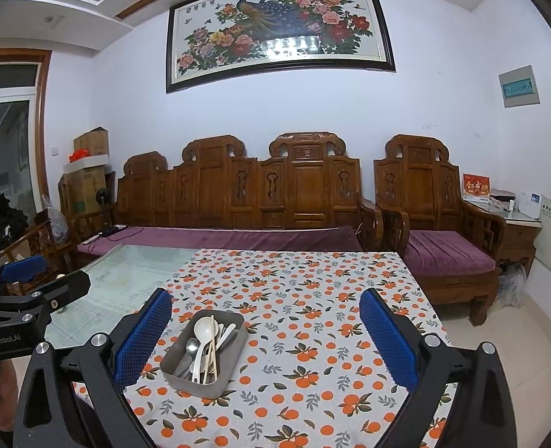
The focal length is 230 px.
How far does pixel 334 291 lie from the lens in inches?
25.64

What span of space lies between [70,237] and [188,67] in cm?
175.9

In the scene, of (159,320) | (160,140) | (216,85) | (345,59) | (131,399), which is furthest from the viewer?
(160,140)

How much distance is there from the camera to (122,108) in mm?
1711

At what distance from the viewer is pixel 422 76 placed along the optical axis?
3.961ft

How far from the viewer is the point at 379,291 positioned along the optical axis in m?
0.627

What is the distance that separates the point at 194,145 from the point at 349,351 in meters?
1.704

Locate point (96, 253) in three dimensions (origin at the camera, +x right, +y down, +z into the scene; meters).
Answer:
(-1.251, 0.202, 1.262)

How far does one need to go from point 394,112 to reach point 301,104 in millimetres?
668

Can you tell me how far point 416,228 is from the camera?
4.600ft

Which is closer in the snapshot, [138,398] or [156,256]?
[138,398]

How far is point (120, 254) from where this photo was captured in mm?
952

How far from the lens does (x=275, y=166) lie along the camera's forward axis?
1.573 m

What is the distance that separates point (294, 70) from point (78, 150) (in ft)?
6.860

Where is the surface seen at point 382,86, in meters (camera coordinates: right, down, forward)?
(0.768, -0.969, 1.313)

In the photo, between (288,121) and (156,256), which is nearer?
(156,256)

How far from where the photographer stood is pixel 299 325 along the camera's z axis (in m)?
0.525

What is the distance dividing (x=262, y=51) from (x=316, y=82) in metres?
0.476

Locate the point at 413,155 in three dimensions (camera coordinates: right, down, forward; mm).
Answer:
(965, -475, 1361)

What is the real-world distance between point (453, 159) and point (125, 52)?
10.355ft

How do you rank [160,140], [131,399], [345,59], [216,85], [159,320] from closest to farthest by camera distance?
[159,320] < [131,399] < [345,59] < [216,85] < [160,140]

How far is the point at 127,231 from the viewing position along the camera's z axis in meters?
1.689
